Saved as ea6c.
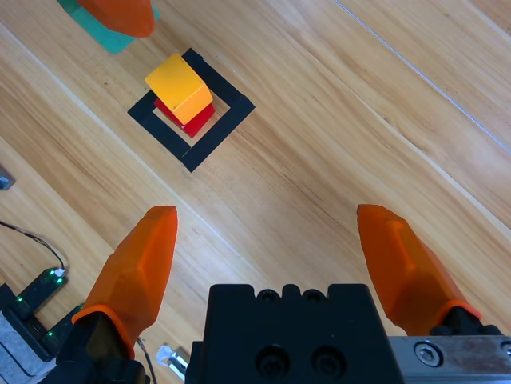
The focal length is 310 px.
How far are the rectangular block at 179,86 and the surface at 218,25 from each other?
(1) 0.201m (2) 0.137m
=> (2) 0.137m
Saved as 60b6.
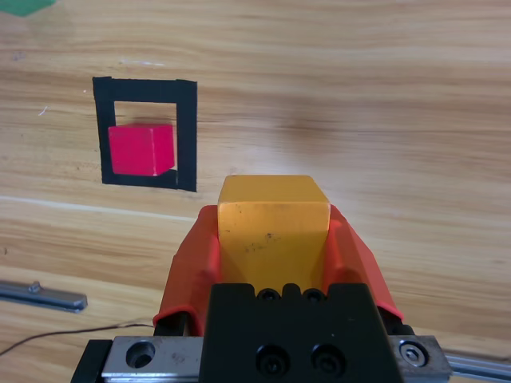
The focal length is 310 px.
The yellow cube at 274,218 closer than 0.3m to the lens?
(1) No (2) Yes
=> (2) Yes
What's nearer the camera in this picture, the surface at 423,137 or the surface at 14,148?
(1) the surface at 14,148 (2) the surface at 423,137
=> (2) the surface at 423,137
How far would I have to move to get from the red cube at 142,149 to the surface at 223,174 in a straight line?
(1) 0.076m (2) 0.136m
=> (1) 0.076m
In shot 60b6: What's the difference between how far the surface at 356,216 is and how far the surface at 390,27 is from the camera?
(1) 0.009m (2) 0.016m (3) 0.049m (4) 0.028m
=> (3) 0.049m
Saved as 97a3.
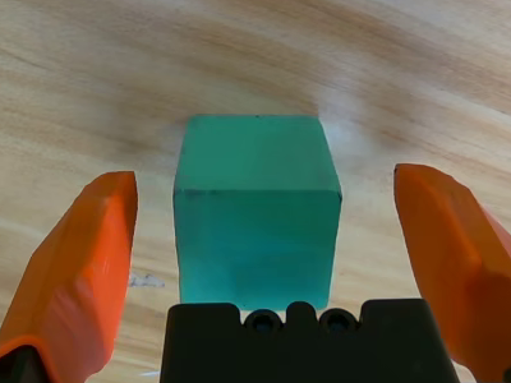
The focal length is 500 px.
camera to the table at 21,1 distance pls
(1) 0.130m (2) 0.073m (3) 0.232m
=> (1) 0.130m
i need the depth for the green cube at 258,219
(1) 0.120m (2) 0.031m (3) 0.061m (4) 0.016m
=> (1) 0.120m
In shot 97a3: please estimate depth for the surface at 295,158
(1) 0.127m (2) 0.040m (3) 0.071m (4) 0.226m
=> (1) 0.127m
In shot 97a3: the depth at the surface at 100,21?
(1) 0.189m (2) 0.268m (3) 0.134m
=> (3) 0.134m
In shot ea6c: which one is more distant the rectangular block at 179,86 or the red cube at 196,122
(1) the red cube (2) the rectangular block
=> (1) the red cube
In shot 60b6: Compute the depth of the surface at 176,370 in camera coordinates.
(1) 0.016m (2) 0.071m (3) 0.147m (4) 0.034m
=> (2) 0.071m
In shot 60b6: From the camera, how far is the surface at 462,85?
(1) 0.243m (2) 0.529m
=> (1) 0.243m
